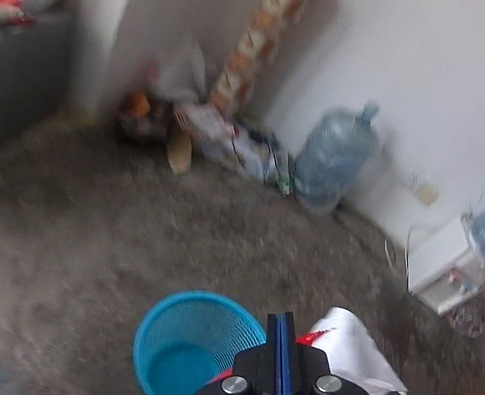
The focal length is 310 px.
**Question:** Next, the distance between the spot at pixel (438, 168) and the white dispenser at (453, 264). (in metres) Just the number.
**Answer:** 0.427

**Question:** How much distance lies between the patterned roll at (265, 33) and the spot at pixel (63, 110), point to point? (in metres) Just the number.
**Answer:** 0.811

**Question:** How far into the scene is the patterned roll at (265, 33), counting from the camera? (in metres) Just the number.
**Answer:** 1.027

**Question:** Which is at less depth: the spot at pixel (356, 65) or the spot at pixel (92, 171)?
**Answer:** spot at pixel (92, 171)

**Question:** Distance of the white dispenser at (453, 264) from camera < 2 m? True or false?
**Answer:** True.

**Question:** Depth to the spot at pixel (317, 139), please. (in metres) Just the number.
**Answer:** 1.151

